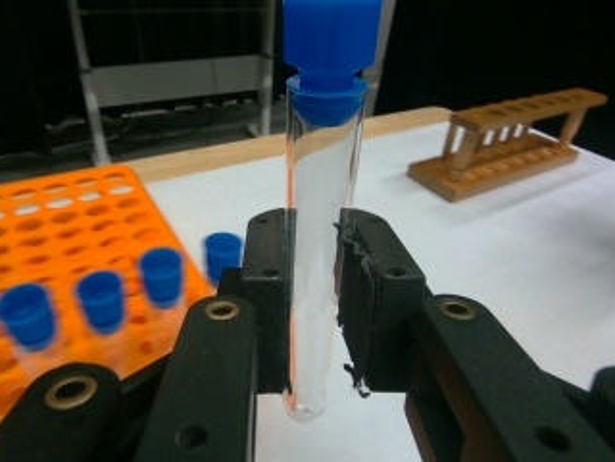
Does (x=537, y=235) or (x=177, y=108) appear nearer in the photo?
(x=537, y=235)

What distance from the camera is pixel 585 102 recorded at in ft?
1.630

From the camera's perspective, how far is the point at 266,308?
79mm

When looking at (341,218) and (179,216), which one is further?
(179,216)

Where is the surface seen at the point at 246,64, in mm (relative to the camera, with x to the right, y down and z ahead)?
(-271, -739, 1833)

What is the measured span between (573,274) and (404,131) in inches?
11.98

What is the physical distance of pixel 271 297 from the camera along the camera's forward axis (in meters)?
0.078

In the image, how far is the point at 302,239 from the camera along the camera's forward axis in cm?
8.2

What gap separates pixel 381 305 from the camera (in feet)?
0.248

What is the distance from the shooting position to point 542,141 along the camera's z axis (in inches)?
22.92

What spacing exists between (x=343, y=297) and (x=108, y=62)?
1905 mm

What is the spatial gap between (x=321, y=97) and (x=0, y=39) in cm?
166.7

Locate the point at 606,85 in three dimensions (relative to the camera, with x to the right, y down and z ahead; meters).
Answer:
(0.709, -0.346, 1.048)

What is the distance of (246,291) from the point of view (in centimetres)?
7.7

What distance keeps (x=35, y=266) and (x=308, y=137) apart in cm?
23.6

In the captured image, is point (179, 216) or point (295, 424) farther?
point (179, 216)

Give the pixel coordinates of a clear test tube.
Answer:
(316, 174)

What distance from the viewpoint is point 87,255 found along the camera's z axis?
0.248 meters
